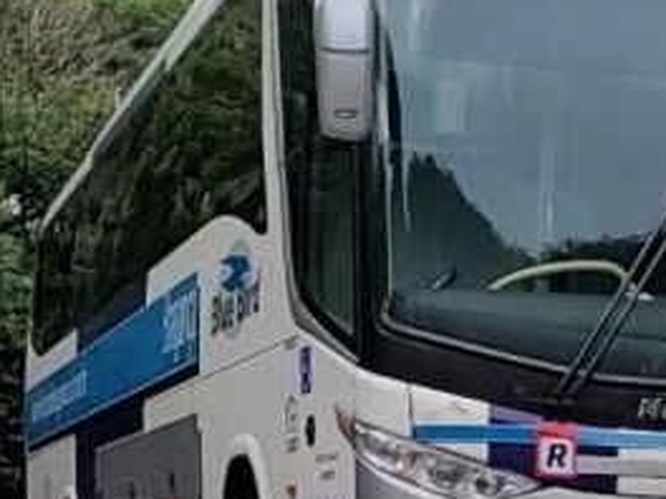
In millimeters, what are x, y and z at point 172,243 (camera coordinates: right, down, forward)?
(-936, -37, 13019)

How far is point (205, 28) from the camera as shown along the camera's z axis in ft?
40.5

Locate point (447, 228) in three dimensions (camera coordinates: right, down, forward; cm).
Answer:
(46, -9, 889)

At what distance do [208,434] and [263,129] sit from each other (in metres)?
1.95

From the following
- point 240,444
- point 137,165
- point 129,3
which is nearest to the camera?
point 240,444

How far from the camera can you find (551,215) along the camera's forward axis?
29.2ft

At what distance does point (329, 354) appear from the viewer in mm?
9266

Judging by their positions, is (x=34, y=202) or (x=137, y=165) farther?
(x=34, y=202)

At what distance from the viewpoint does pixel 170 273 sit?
42.7ft

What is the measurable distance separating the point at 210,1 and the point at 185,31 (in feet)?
2.69

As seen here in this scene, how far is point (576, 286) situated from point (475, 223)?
480 millimetres

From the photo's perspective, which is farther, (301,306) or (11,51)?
(11,51)

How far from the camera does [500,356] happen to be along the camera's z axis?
8.66m

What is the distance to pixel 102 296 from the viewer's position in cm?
1604

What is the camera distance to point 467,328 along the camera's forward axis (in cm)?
873

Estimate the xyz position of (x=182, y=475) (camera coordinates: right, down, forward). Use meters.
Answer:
(-0.83, 1.25, 12.32)

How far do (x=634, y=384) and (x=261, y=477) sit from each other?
7.88 ft

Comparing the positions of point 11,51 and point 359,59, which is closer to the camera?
point 359,59

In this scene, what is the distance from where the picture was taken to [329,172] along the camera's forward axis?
9357 millimetres

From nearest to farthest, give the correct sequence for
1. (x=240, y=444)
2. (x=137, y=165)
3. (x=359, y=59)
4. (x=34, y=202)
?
(x=359, y=59) < (x=240, y=444) < (x=137, y=165) < (x=34, y=202)

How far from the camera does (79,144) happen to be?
39.4m

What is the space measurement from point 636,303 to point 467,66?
1.21 meters

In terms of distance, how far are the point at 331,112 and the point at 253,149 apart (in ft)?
7.00
